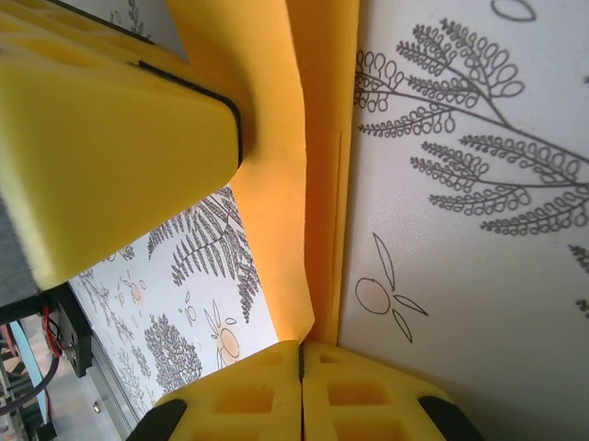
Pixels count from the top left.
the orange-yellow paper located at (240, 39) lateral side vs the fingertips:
Left
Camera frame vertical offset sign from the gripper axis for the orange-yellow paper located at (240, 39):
Up
